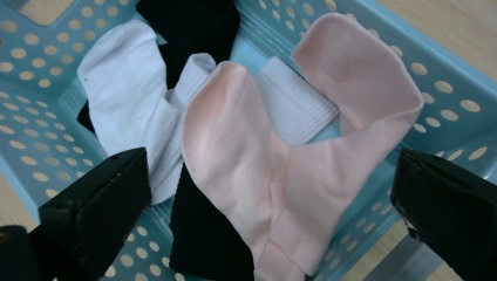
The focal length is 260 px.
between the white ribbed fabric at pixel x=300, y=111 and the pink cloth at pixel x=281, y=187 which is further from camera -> That's the white ribbed fabric.
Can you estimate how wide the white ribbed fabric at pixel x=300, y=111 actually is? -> I'd estimate 1.6 inches.
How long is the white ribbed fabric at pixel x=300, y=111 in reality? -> I'd say 2.7 inches.
